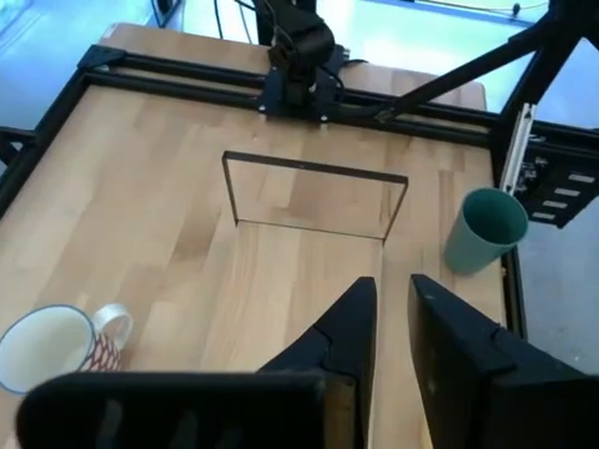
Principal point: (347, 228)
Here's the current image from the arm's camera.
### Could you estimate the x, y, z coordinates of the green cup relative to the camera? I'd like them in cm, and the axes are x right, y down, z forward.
[19.5, -0.3, 55.5]

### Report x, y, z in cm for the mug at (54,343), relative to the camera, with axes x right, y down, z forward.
[-29.6, 11.6, 40.3]

